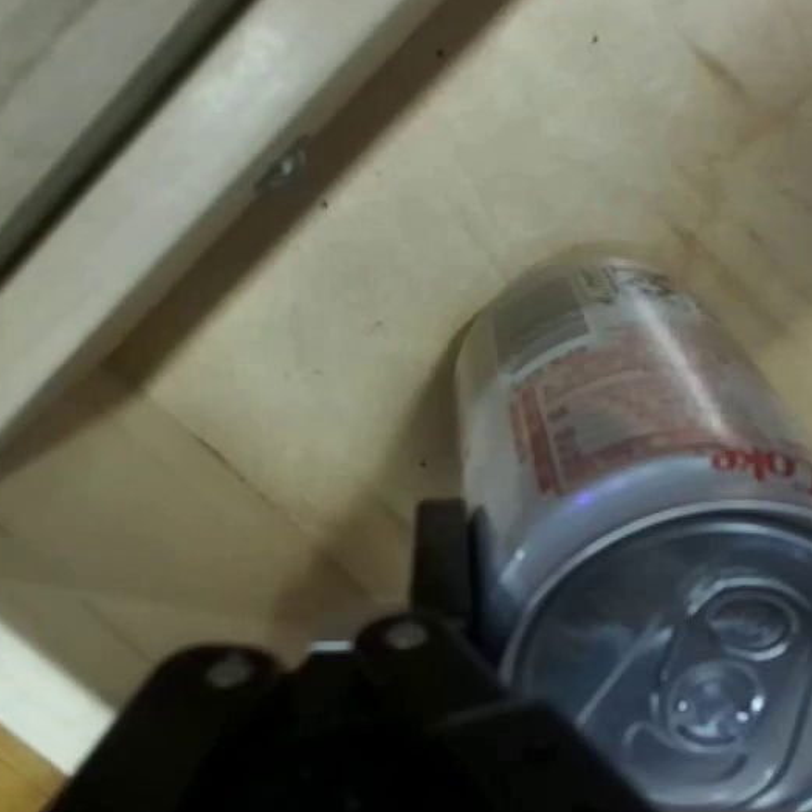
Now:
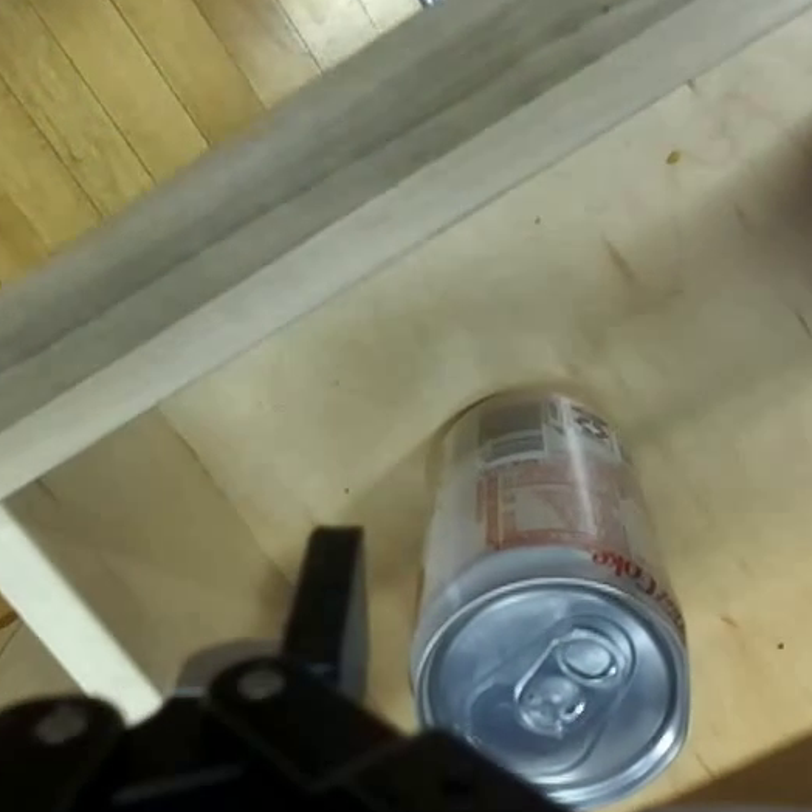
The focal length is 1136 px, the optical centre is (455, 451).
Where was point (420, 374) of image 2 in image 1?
[485, 288]
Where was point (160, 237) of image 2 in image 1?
out of view
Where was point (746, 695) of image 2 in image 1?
out of view
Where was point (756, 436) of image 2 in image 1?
out of view
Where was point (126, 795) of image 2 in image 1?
on the gripper
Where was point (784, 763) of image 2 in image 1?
out of view
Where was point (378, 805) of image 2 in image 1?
on the gripper
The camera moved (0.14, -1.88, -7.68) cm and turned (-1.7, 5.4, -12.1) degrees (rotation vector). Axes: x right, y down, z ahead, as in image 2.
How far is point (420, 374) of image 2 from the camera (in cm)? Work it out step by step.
In image 1: (485, 288)
Lens distortion: small
Corrected for the turn = (485, 288) rotated by (1.7, -5.4, 12.1) degrees = (416, 252)
Shift in y = 252 - 374 = -122 px
Pixels from centre = 252 - 451 = -199 px
Depth = (focal length · move down - pixels from centre · move ahead) / shift = (1136 · (-1.88) - (-199) · (-7.68)) / (-122) = (-2135.68 - 1528.32) / (-122) = -3664 / (-122) = 30.0 cm
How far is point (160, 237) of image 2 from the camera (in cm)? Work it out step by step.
In image 1: out of view, so can't triangulate
Depth ≈ 17.8 cm
